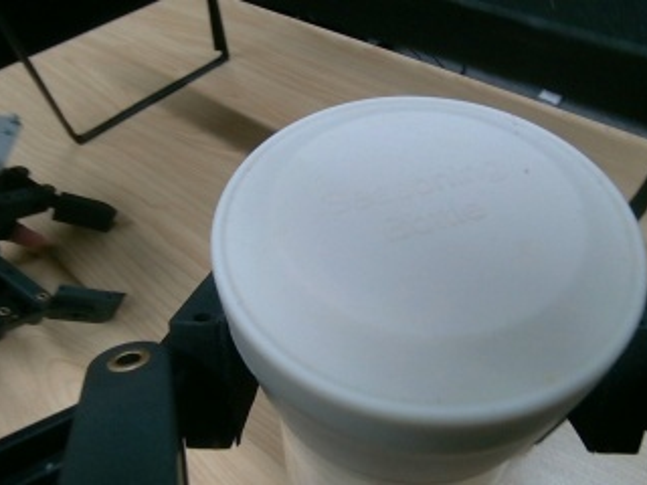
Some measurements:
Say which is more distant from the camera: point 199,134 or point 318,225. Use a full sentence.

Given point 199,134 and point 318,225, the farther one from the lens is point 199,134.

Tell me the distance from the camera to point 15,415. Use a full sentence.

From the lens, point 15,415 is about 26.4 centimetres away.

depth of point 49,403 relative to point 544,384, how much more
Use a full sentence.

Subtracting the depth of point 544,384 from that of point 49,403 gives 21.4 centimetres.

How much distance lies between point 176,350 and point 544,384, point to point? Use a full sentence.

The vector from point 176,350 to point 544,384 has a length of 5.7 centimetres.

depth from camera for point 176,350
Use a full sentence.

The estimated depth of point 176,350 from the camera is 7.5 centimetres.

What's the distance from my viewpoint to point 138,352? Use a full sentence.

Point 138,352 appears at a camera distance of 7.1 centimetres.

